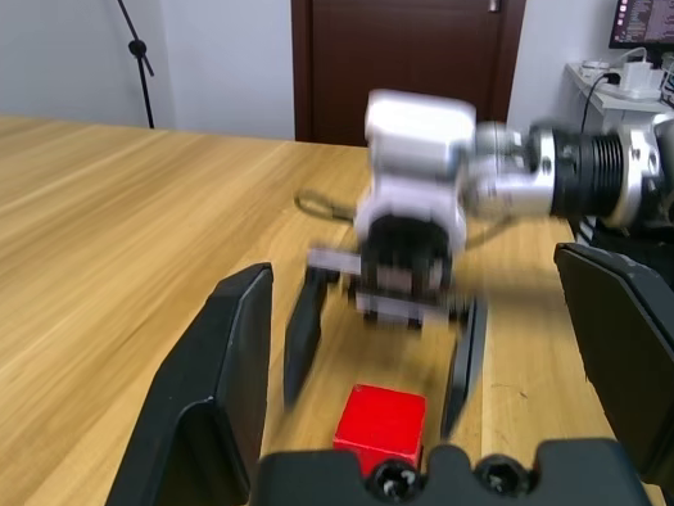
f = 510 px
Of the surface at (502, 299) and the surface at (202, 356), the one sitting further away is the surface at (502, 299).
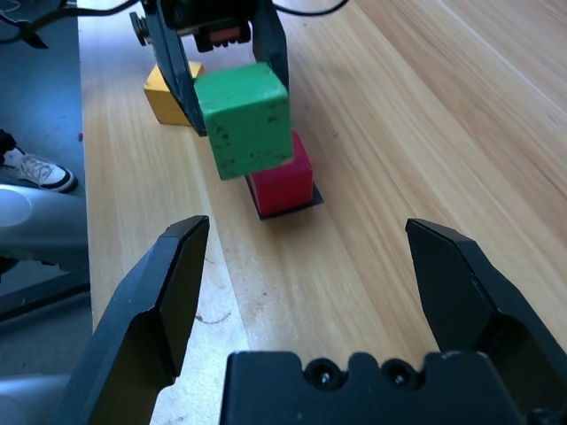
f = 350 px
Of the surface at (81, 247) and the surface at (484, 338), the one sitting further away is the surface at (81, 247).
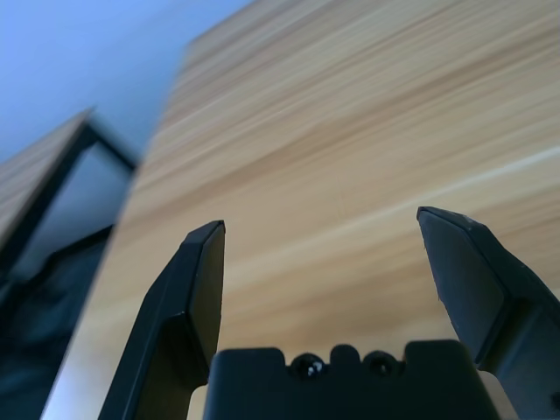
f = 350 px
Of the surface at (344, 73) and the surface at (395, 134), the one sitting further away is the surface at (344, 73).
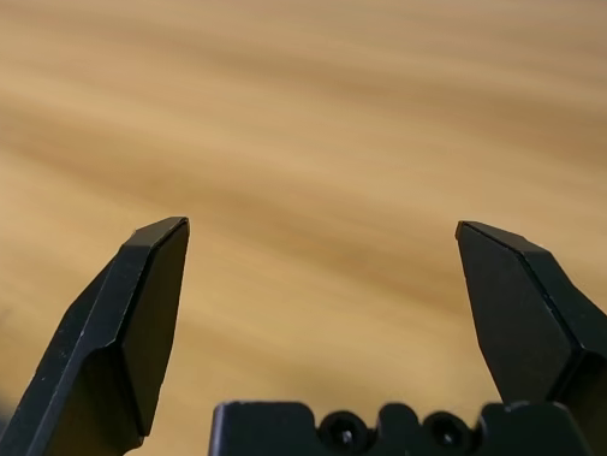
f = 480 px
Of the surface at (440, 144) and the surface at (441, 286), the one sitting further away is the surface at (440, 144).
